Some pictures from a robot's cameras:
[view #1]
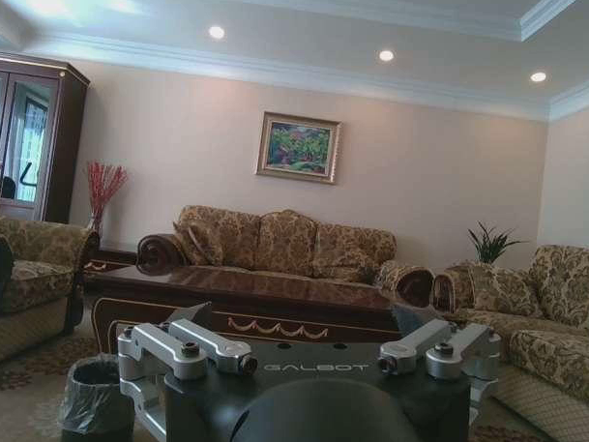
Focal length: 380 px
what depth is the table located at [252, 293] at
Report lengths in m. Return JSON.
{"answer_m": 1.69}
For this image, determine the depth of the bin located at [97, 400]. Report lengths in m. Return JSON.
{"answer_m": 1.11}
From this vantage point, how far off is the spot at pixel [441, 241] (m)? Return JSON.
{"answer_m": 3.90}
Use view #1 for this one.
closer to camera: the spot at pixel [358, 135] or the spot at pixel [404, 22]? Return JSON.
{"answer": "spot at pixel [404, 22]"}
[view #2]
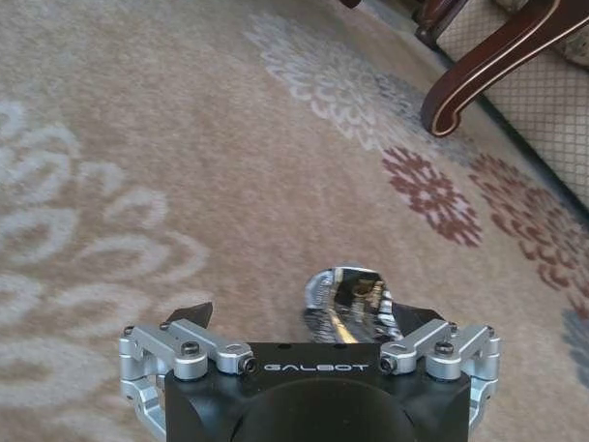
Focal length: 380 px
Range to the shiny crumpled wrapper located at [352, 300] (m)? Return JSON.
{"answer_m": 0.30}
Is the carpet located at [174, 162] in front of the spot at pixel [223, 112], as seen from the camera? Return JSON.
{"answer": true}
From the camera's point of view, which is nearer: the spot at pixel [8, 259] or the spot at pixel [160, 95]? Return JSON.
{"answer": "spot at pixel [8, 259]"}
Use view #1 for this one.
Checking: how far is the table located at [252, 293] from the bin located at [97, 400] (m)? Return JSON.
{"answer_m": 0.74}
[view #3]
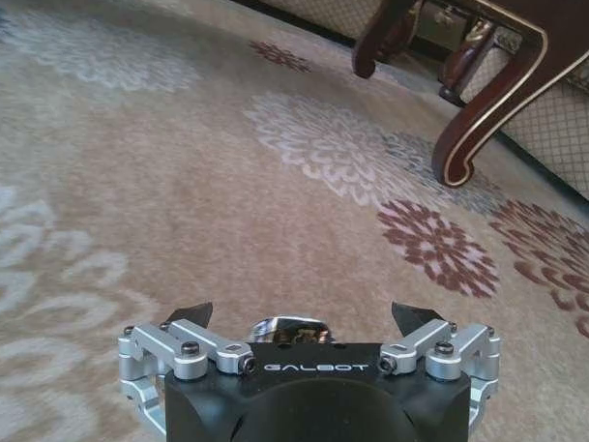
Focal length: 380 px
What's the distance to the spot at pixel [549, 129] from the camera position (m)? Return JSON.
{"answer_m": 1.16}
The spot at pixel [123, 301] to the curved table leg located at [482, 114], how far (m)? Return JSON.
{"answer_m": 0.71}
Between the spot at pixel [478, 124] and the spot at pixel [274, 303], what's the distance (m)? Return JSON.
{"answer_m": 0.59}
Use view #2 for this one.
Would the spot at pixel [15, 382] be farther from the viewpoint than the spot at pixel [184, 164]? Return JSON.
{"answer": false}
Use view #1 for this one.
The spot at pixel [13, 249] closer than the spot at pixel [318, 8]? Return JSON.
{"answer": true}
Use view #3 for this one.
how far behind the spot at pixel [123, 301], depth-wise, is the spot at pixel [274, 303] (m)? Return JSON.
{"answer_m": 0.06}
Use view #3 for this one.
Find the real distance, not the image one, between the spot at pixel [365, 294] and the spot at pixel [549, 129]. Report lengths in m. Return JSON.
{"answer_m": 1.06}
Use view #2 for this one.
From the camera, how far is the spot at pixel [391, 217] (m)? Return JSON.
{"answer_m": 0.50}
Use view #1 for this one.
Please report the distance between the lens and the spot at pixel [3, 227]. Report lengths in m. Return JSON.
{"answer_m": 2.24}
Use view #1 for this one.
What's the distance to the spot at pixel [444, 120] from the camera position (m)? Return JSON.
{"answer_m": 3.98}
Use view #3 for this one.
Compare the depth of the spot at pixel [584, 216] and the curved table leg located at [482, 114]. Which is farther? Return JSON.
{"answer": "spot at pixel [584, 216]"}
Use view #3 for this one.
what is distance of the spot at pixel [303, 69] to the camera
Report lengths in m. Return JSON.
{"answer_m": 1.11}
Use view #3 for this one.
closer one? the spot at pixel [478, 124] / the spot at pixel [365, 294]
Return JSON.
{"answer": "spot at pixel [365, 294]"}
